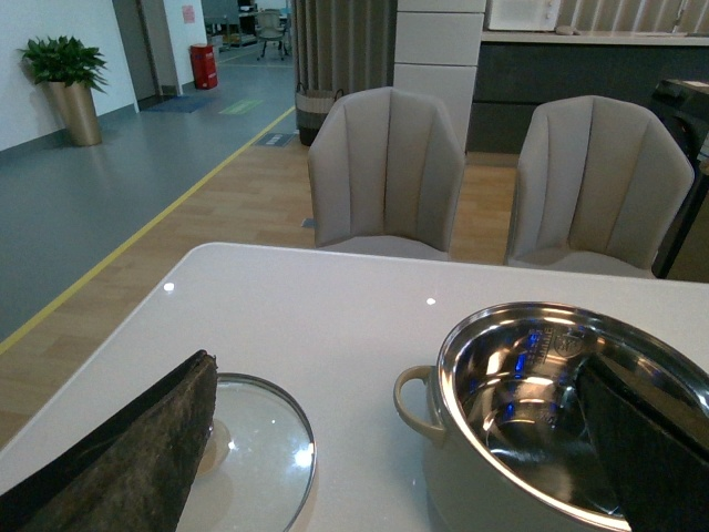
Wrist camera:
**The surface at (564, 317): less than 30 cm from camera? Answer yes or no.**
No

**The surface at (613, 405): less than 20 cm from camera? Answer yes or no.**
Yes

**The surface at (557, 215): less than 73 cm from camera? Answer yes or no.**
No

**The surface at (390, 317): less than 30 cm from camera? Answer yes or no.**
No

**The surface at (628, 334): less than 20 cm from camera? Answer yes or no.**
No

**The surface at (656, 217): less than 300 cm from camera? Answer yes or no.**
Yes

